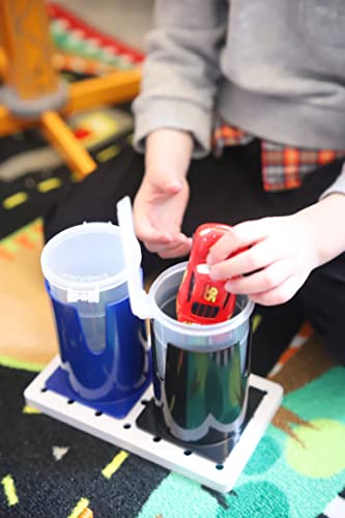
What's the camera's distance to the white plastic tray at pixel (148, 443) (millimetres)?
772
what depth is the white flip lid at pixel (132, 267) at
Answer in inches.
28.2
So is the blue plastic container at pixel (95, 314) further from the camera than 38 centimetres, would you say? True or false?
true
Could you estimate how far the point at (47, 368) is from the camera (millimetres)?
838
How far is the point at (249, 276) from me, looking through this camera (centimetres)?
68.5
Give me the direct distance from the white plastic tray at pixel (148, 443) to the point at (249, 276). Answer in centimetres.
16.8
